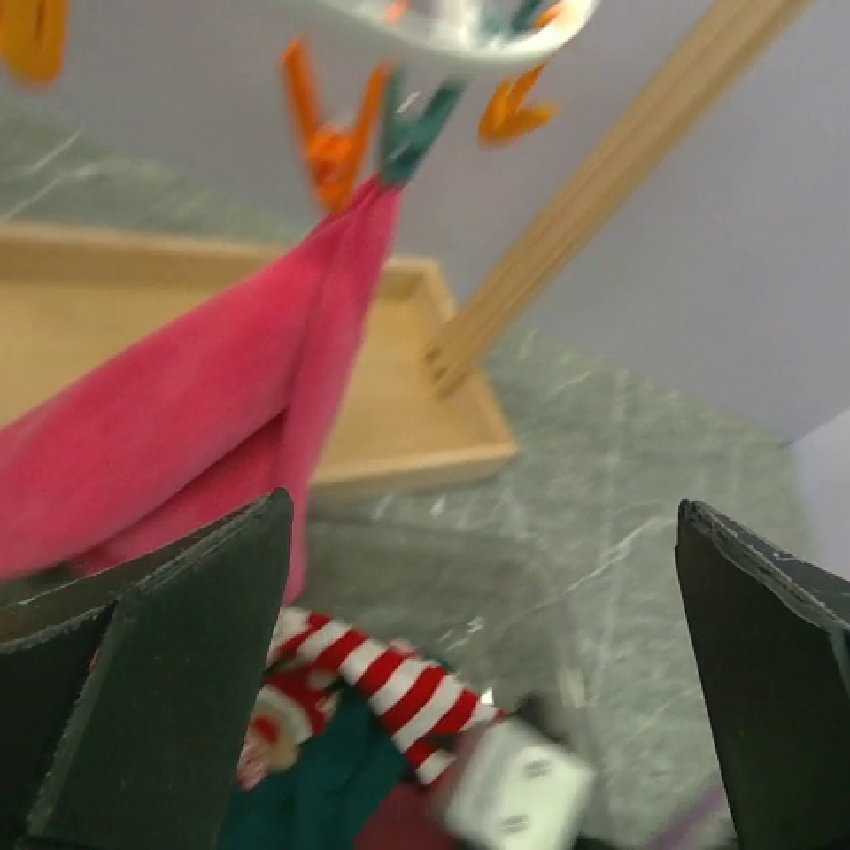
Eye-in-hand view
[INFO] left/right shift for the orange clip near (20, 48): 12.2cm left
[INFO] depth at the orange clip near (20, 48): 17.7cm
